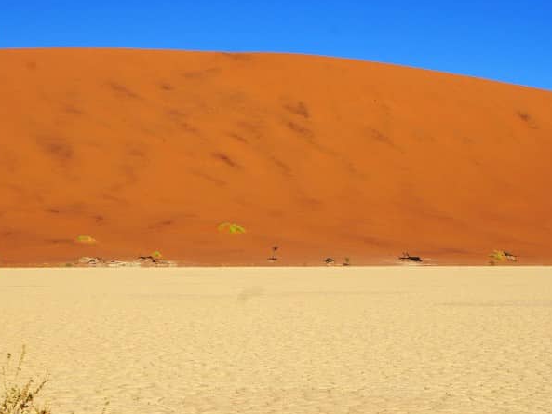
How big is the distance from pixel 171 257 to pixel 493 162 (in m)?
20.9

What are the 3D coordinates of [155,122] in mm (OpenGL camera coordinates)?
(-5614, 3913, -46583)

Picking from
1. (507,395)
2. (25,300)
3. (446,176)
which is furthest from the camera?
(446,176)

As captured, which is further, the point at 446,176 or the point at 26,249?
the point at 446,176

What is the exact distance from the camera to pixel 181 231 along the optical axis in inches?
1386

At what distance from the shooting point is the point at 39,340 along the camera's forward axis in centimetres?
1150

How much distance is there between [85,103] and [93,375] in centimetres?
4030

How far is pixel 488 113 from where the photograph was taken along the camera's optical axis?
5334cm

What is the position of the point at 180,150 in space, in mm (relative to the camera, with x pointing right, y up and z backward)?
(-4242, 2473, -43960)

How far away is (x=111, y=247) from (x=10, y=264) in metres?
3.66

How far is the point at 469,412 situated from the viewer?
23.2 ft

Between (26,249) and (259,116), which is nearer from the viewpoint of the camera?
(26,249)

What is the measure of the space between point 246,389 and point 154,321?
5.88 meters

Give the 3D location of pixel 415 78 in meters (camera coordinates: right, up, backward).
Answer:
(7.92, 7.21, -56.83)

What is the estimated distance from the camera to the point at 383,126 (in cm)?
4945

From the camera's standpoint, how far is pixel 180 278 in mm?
24654

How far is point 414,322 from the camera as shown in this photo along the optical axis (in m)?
13.8

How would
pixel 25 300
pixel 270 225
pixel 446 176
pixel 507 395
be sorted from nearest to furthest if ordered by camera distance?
1. pixel 507 395
2. pixel 25 300
3. pixel 270 225
4. pixel 446 176

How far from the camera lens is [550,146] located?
50104 millimetres

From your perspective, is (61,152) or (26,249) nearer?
(26,249)

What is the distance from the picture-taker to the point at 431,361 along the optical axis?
978cm

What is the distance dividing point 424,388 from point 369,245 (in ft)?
89.4

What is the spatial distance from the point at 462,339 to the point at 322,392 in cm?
414
